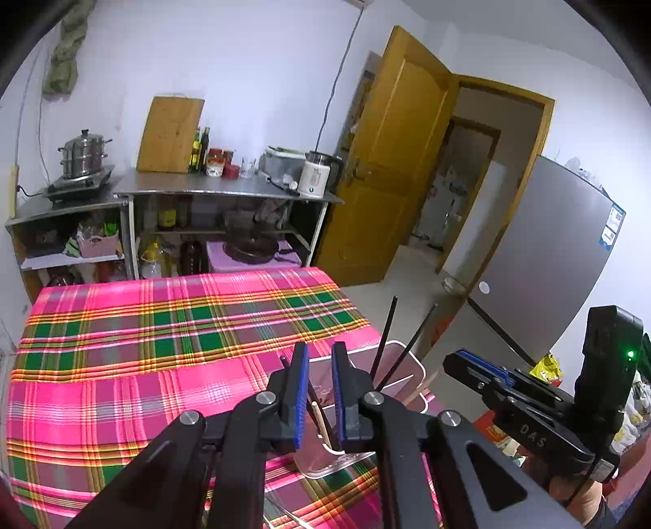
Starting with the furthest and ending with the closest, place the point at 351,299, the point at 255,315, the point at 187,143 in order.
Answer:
the point at 351,299
the point at 187,143
the point at 255,315

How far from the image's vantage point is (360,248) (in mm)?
1839

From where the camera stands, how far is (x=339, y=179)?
1381mm

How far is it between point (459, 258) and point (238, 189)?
8.755ft

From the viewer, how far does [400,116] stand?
1.28 metres

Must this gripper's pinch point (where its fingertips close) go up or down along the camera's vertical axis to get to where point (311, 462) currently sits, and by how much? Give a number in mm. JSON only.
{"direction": "down", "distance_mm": 169}

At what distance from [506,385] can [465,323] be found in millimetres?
1097

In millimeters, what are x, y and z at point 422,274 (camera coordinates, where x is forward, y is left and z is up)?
(2783, -1175, 120)

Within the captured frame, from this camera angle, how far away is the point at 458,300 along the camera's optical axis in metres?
2.49

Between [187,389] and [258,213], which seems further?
[258,213]

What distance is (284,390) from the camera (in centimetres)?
8.4

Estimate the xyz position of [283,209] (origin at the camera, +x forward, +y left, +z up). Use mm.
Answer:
(1536, 248, 480)

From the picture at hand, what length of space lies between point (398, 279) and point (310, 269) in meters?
1.95

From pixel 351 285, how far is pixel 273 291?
155.5 cm

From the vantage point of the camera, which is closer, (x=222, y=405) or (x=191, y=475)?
(x=191, y=475)

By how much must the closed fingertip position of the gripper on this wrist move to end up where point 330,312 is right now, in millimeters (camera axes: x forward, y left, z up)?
(419, -19, -26)

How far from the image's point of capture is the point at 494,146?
2.03 meters

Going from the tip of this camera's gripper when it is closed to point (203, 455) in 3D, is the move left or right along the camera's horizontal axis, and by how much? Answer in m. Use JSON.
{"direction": "left", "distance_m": 0.035}

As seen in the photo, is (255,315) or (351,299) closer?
(255,315)

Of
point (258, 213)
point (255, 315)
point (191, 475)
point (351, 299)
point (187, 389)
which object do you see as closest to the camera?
point (191, 475)

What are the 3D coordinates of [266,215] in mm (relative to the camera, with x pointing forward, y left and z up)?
(1494, 349, 431)

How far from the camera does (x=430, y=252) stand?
3582 mm

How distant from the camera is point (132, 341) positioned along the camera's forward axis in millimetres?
320

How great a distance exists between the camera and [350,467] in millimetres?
274

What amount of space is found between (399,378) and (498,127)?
314.8 cm

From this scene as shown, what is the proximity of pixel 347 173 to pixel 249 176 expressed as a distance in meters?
0.58

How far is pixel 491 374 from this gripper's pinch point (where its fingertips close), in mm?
129
